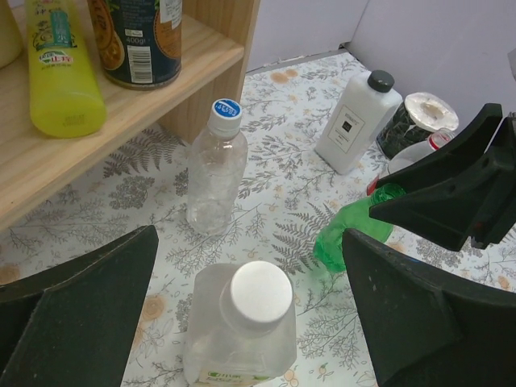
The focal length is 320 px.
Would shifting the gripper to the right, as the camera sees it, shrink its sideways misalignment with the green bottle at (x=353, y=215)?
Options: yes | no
yes
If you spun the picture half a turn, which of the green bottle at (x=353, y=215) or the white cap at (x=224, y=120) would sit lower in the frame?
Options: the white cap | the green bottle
the white cap
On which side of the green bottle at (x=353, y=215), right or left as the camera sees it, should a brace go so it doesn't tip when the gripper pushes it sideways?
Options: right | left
right
